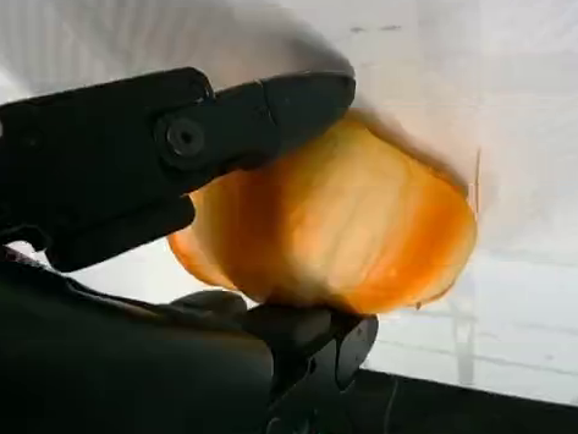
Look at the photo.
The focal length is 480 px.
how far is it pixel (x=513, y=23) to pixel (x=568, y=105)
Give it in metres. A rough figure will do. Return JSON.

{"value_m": 0.03}

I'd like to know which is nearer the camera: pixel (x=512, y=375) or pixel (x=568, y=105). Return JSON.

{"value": "pixel (x=568, y=105)"}

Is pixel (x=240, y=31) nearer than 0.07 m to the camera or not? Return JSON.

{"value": false}

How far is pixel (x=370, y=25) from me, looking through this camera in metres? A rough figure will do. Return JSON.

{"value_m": 0.10}

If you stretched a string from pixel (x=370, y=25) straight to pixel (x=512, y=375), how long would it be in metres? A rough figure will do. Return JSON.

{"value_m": 0.34}

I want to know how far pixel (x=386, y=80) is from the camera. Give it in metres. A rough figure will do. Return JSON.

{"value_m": 0.12}

